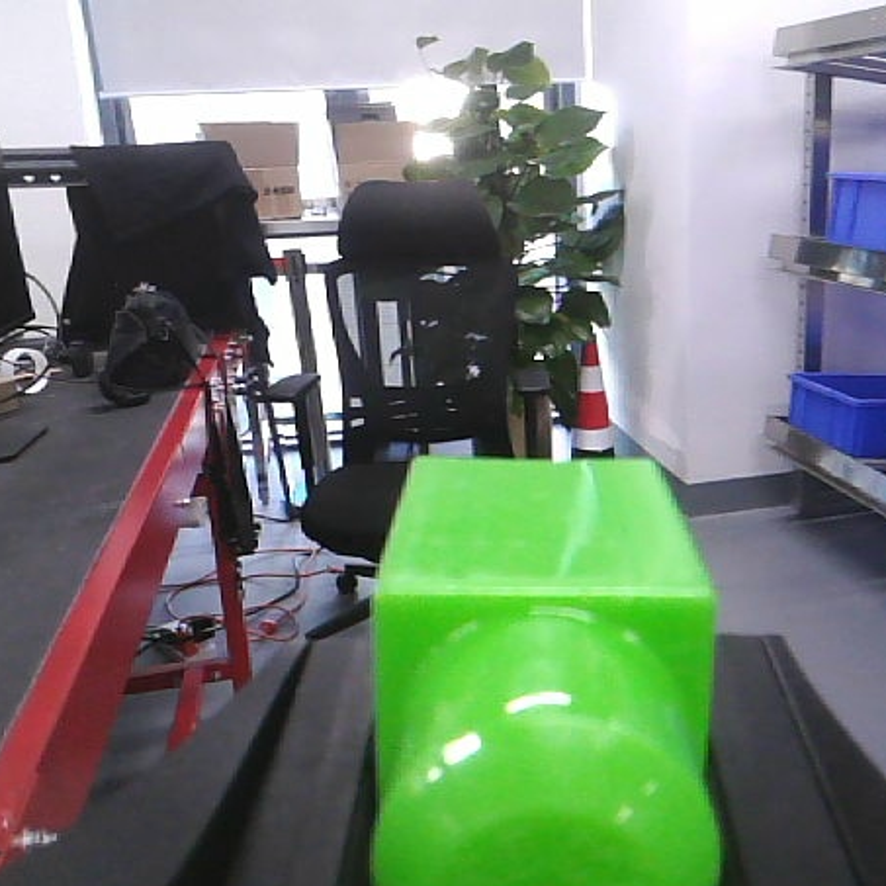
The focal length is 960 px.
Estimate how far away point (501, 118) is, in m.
2.915
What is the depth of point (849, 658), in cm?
212.9
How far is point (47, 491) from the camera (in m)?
1.266
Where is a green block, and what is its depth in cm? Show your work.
Location: (540, 568)
Edge pixels: (374, 697), (710, 697)
Apparent size = 710 - 374 = 336 px
Real size ~ 3.0 cm
Depth = focal length * real size / apparent size = 960 * 3.0 / 336 = 8.6 cm
